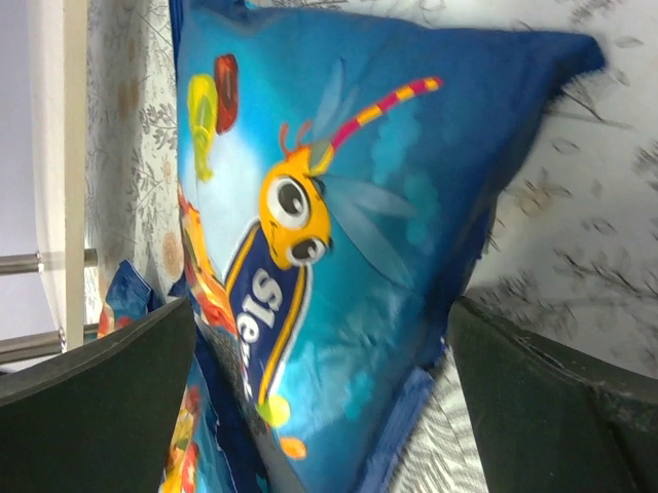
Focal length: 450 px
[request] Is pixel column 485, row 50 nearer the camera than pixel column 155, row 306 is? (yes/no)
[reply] Yes
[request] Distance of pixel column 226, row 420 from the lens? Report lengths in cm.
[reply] 26.5
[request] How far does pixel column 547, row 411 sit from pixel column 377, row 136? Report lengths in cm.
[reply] 8.5
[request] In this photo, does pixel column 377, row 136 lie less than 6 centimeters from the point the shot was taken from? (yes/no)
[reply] No
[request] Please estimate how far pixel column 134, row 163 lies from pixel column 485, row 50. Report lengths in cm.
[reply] 38.1
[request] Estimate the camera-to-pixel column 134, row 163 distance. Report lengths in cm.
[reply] 42.4
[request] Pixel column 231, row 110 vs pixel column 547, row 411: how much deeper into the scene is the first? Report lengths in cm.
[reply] 8.2
